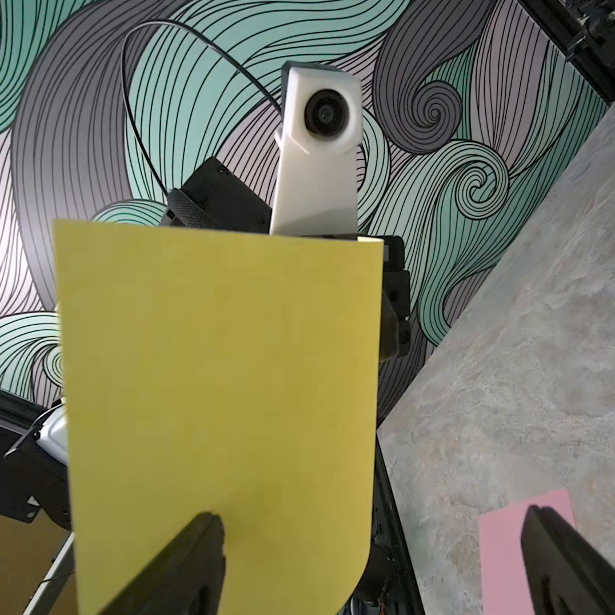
how much further does the gripper need to advance to be level with the yellow paper @ <220, 330>
0.8 in
fingertips to the pink paper @ <506, 596>, forward component along the approach axis only?
1: 4.5 in 2: 3.2 in 3: 6.4 in 4: 2.3 in
3
Check whether the yellow paper @ <220, 330> lies right of the TCP.
1: Yes 2: No
2
How far laterally do the gripper fingers have to travel to be aligned with the pink paper @ <506, 596>?
1: right by 5.4 in 2: left by 5.4 in
1
